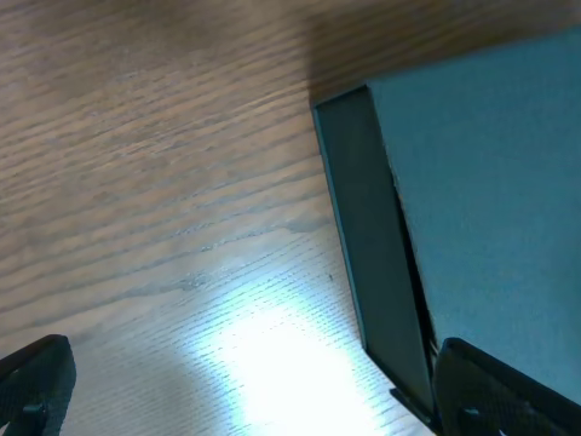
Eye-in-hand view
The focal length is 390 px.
The container at pixel [501, 193] sits 16 centimeters from the gripper's fingertips.
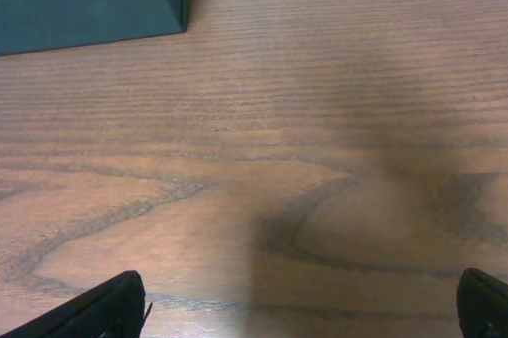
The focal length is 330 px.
The container at pixel [80, 23] sits 22 centimeters from the gripper's fingertips.
